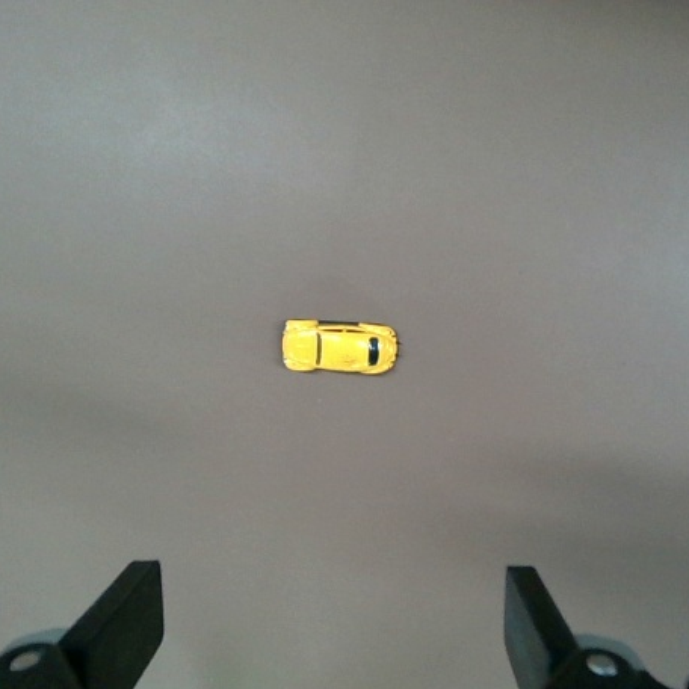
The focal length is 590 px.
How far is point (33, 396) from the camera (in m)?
0.584
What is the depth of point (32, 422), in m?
0.589
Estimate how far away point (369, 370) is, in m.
0.537
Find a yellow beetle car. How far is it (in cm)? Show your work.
Pixel: (364, 348)
Endpoints: (282, 344), (397, 349)
Apparent size = sqrt((397 - 282)**2 + (349 - 344)**2) = 115 px
Physical size ~ 10.5 cm
Distance from the camera = focal length * physical size / apparent size = 590 * 10.5 / 115 = 53.9 cm
